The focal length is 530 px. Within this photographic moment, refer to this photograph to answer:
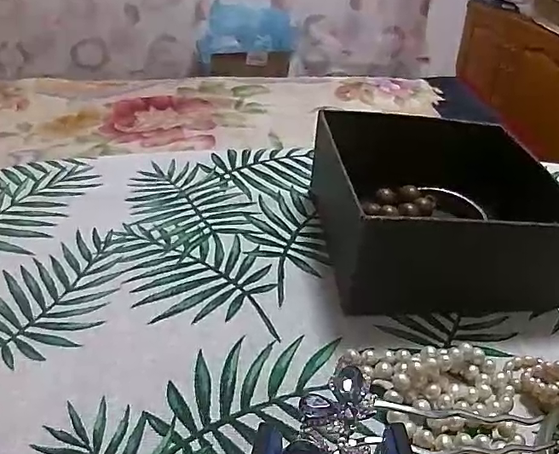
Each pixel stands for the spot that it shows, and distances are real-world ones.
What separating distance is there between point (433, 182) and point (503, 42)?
1921 mm

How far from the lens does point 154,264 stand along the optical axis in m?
0.275

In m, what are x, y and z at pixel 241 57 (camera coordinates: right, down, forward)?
(-0.149, -0.638, 1.897)

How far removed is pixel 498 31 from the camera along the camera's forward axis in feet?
6.400

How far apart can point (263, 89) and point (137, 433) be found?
1.252 meters

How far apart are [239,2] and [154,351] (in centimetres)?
201.1

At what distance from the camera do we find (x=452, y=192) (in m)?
0.330

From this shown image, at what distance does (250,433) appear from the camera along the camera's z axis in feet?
0.622

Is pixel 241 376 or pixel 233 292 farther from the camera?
pixel 233 292

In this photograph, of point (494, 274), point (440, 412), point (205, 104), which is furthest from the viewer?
point (205, 104)

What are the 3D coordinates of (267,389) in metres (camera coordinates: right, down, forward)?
(-0.006, 0.067, 0.209)

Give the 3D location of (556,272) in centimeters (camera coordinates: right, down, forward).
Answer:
(14.1, 2.0, 24.2)

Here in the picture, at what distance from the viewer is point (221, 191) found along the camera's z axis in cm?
33.8

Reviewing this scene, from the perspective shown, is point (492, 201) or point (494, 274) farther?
point (492, 201)

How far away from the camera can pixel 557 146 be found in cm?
165.6

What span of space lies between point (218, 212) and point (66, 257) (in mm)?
96

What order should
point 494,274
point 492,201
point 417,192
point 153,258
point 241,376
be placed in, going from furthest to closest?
point 492,201, point 417,192, point 153,258, point 494,274, point 241,376

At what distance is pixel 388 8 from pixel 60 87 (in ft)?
4.575

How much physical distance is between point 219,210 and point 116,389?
14.5cm

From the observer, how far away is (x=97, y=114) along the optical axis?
1.188 meters

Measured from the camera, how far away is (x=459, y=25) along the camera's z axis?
2.183 metres

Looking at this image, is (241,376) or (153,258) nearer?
(241,376)

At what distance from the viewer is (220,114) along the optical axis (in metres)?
1.214
